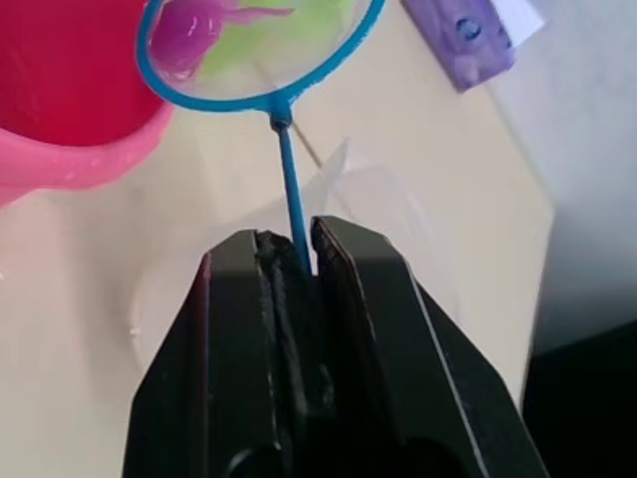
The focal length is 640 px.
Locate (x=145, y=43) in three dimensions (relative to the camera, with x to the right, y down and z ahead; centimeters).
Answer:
(-4.8, -5.4, 17.0)

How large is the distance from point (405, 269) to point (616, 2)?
2.349 ft

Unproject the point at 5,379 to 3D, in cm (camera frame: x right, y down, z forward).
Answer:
(-10.1, 4.6, 19.7)

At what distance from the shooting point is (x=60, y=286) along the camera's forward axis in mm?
222

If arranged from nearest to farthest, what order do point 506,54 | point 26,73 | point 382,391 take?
point 382,391 < point 26,73 < point 506,54

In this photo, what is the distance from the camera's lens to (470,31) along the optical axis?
613 millimetres

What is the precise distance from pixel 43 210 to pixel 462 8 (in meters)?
0.490

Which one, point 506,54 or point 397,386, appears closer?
point 397,386

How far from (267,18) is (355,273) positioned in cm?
12.2

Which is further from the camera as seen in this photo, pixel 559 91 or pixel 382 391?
pixel 559 91

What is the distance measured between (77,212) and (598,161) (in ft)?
2.311

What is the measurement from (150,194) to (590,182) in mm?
682

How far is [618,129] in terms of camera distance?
29.83 inches

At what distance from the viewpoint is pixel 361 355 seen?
6.5 cm

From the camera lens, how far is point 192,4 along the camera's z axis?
17.7 cm

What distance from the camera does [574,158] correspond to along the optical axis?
0.797 metres

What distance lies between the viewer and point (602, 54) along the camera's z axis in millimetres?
714

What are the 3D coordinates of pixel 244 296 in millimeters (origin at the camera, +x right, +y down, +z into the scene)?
(-8, 6, 71)

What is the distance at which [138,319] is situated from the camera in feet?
0.795

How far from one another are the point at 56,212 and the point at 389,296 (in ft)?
0.627

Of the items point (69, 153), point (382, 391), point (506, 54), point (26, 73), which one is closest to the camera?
point (382, 391)

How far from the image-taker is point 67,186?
16.6 cm

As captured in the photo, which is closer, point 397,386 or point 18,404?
point 397,386
